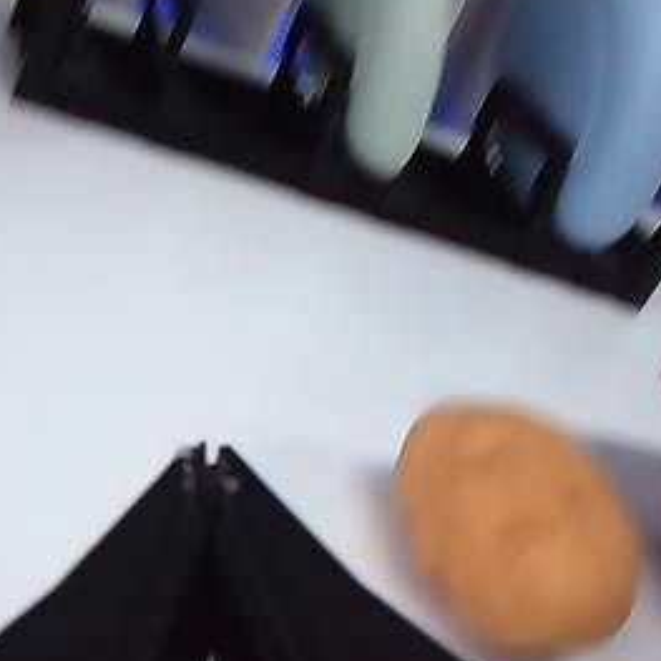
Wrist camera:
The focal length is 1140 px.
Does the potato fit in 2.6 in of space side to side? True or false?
False
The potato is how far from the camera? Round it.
13 in
